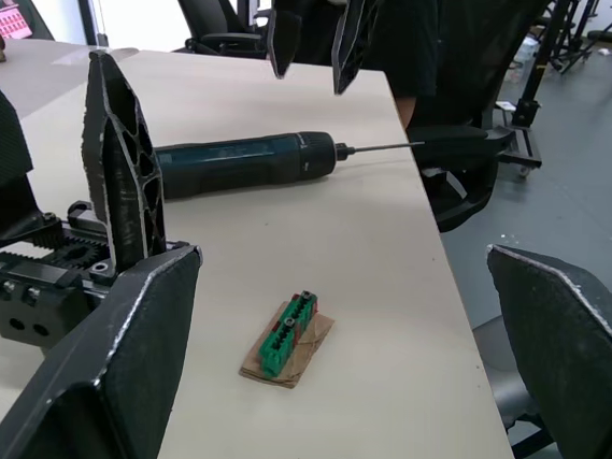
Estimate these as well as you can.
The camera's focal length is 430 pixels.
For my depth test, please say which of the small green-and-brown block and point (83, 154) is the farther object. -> Of the small green-and-brown block and point (83, 154), the one sitting further away is the small green-and-brown block.
